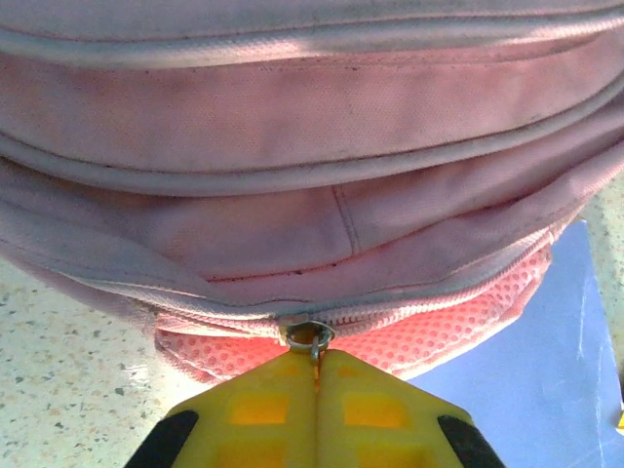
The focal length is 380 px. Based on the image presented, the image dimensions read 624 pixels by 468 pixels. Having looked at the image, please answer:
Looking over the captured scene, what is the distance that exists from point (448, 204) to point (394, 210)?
17 mm

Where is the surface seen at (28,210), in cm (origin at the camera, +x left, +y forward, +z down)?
(7.0, 9.3, -0.6)

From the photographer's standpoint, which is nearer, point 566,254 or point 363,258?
point 363,258

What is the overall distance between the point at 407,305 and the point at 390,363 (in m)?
0.022

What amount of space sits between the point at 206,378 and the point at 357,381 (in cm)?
5.6

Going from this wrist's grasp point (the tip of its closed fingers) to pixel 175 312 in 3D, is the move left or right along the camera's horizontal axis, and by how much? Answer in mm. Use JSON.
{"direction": "left", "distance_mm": 37}

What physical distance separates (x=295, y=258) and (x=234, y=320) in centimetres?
2.3

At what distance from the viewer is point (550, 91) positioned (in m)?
0.117

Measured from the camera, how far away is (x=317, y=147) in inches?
3.96

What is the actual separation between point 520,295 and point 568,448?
185 millimetres

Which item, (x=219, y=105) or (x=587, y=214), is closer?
(x=219, y=105)

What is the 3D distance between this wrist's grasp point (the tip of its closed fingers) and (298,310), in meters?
0.016

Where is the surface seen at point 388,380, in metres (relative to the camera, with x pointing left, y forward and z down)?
(-0.015, 0.074, 0.029)

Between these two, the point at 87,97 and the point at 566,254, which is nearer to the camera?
the point at 87,97

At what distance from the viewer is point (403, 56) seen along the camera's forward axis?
98mm

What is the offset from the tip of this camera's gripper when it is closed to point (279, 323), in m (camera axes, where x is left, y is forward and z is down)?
(0.009, 0.001, -0.012)

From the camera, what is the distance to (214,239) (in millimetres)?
102

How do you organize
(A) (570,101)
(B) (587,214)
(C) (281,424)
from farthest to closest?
(B) (587,214) → (A) (570,101) → (C) (281,424)

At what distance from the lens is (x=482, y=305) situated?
120 millimetres

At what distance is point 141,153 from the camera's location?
0.310 ft

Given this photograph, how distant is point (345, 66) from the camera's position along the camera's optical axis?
0.321 ft

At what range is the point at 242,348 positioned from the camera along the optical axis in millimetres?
108

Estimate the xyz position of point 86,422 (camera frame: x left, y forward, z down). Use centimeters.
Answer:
(9.9, 16.5, 8.3)

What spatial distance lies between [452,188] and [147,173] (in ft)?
0.277

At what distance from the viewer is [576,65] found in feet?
0.389

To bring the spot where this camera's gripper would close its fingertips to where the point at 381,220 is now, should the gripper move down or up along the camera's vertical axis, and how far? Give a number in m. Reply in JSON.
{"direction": "up", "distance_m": 0.038}

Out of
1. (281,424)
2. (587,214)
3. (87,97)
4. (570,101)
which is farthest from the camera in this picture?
(587,214)
